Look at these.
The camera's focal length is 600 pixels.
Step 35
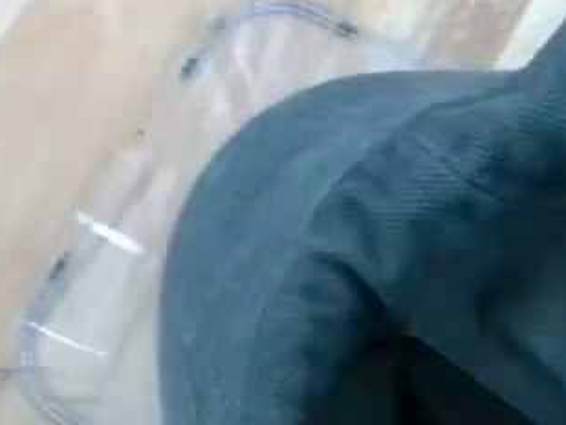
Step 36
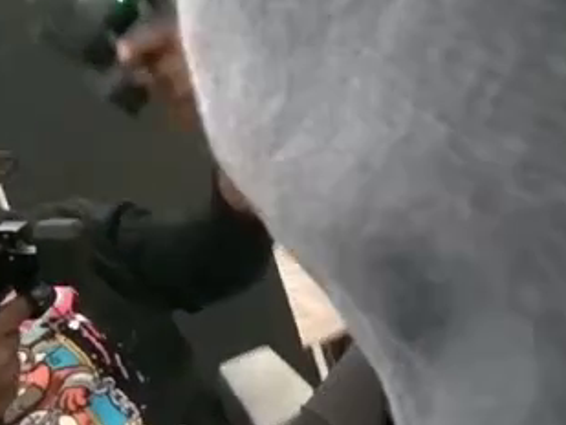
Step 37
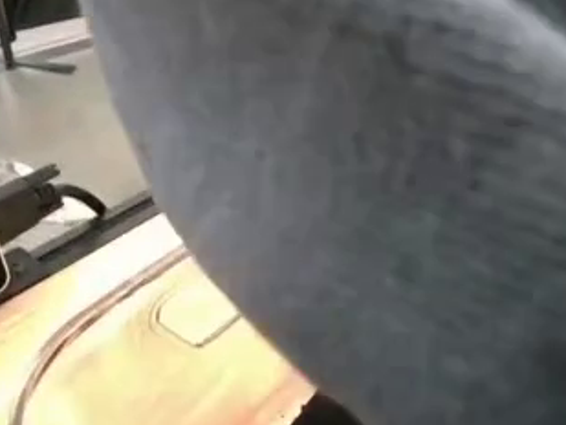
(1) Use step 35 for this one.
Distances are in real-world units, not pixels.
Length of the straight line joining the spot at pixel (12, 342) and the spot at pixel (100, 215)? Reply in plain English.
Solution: ~4.0 cm
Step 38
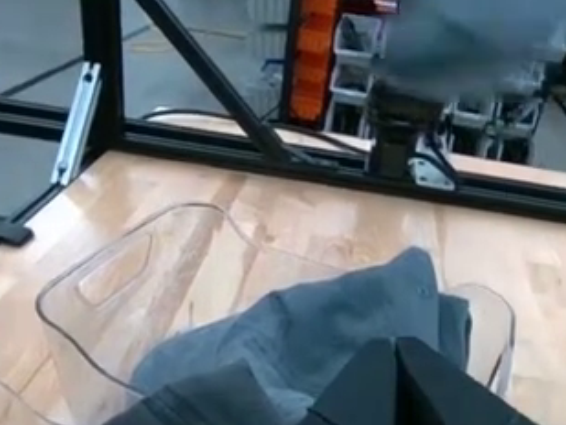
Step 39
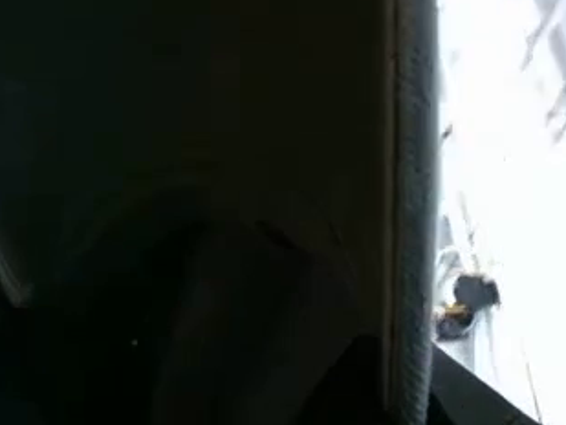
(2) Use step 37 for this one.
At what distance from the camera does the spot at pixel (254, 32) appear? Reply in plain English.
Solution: Depth: 6.3 cm.
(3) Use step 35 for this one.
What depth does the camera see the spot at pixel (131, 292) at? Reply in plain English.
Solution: Its depth is about 15.9 cm.
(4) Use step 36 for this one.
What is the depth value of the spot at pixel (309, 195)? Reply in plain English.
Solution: About 6.5 cm from the camera.
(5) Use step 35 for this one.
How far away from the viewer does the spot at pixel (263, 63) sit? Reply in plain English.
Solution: Estimated at 17.2 cm.
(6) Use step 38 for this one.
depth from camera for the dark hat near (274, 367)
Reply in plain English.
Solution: The depth is 32.6 cm.
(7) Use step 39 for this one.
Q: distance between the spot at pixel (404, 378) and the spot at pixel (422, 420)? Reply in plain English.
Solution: Just about 0.6 cm.
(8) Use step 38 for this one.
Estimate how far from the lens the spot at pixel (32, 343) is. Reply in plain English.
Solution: Depth: 45.0 cm.
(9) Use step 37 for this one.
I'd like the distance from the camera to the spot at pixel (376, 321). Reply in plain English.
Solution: About 6.0 cm from the camera.
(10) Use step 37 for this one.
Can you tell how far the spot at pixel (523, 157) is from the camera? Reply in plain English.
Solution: 5.2 cm or so.
